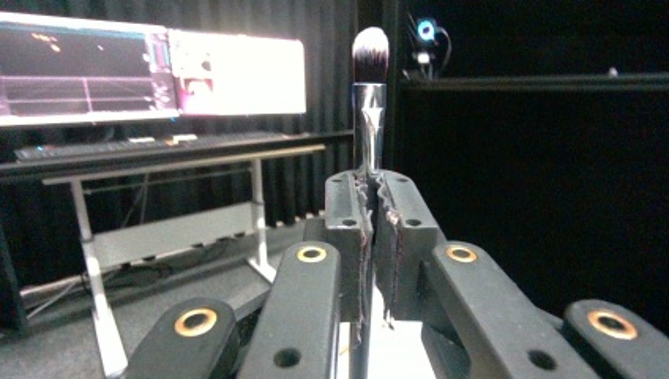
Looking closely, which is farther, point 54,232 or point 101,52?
point 54,232

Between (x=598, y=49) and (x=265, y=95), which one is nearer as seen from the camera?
(x=598, y=49)

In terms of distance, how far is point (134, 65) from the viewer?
130.2cm

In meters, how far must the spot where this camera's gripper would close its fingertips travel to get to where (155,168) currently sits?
0.958

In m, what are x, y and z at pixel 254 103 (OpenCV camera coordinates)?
(-0.374, -0.407, 1.609)

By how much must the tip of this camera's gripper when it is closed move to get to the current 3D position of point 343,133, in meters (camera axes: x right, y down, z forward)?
(0.025, -0.234, 1.257)

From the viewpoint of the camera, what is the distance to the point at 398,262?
79 millimetres

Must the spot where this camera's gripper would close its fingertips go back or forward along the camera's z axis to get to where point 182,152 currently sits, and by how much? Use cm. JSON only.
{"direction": "forward", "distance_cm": 85.6}

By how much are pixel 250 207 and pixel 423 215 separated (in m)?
1.734

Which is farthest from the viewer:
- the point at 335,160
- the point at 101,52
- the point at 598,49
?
the point at 335,160

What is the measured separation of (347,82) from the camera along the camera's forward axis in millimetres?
2379

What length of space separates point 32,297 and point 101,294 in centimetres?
51.7

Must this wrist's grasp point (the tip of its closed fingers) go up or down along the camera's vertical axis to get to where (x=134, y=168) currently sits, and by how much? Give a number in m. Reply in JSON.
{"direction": "up", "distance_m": 0.064}

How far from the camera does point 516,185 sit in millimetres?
1179

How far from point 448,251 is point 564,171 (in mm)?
1214

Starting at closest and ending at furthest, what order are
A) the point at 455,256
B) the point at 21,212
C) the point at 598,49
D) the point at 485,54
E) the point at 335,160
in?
the point at 455,256
the point at 598,49
the point at 485,54
the point at 21,212
the point at 335,160

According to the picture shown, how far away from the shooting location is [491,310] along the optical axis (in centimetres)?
5.6

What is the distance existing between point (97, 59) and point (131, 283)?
107.8 cm

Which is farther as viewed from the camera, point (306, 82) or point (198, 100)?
point (306, 82)

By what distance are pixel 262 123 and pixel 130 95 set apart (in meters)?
0.660

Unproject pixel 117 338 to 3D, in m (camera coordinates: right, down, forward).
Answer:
(-0.812, 0.556, 1.272)

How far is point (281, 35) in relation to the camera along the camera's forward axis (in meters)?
1.986

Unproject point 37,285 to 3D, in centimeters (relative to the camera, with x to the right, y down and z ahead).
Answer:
(-142.9, 45.6, 163.3)

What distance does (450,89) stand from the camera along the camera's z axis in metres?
1.265

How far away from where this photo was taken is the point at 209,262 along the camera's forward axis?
1945 mm

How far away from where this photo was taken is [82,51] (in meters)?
1.204

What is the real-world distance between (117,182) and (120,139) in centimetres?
25.4
